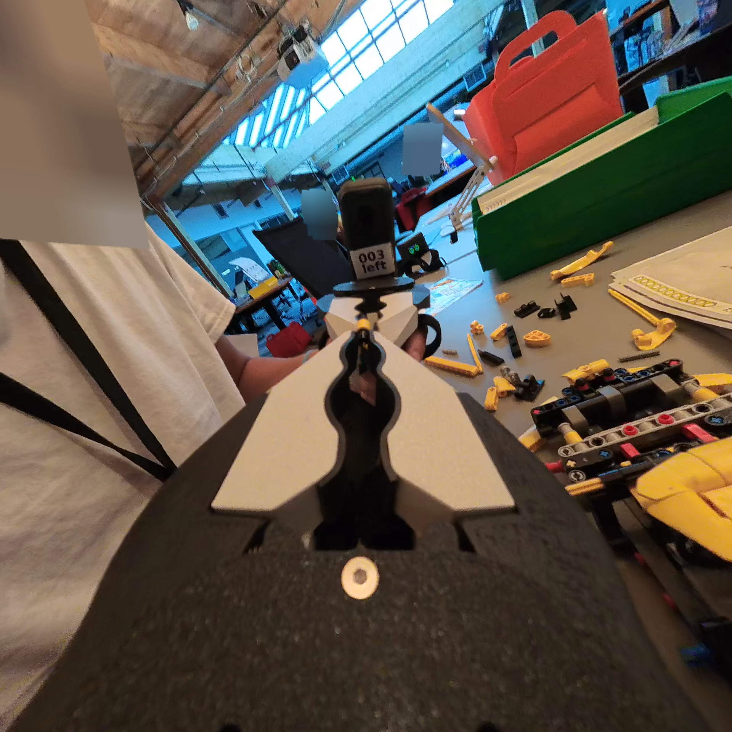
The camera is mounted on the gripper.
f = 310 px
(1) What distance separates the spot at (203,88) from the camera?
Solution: 400.2 centimeters
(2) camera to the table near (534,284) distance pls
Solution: 40.4 centimeters
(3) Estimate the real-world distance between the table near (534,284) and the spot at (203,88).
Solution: 554.0 centimeters
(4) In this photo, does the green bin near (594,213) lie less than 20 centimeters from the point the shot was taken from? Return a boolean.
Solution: false
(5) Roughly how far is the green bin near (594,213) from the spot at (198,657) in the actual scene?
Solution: 51.4 centimeters
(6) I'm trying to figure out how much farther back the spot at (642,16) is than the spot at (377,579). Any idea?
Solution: 250.2 centimeters
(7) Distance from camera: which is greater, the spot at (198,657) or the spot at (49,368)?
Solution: the spot at (49,368)
